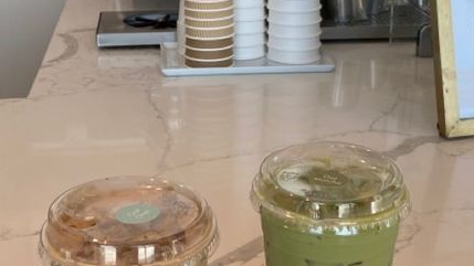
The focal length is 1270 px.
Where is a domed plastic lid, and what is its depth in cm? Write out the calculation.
Location: (127, 230)
Endpoints: (41, 234), (216, 225)
Span in pixels = √((216 - 41)² + (234 - 225)²) = 175 px
True span ≈ 10.6 cm
Depth = focal length · true span / span in pixels = 1270 · 10.6 / 175 = 76.9 cm
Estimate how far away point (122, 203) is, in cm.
79.6
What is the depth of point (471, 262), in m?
1.026
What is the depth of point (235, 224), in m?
1.082
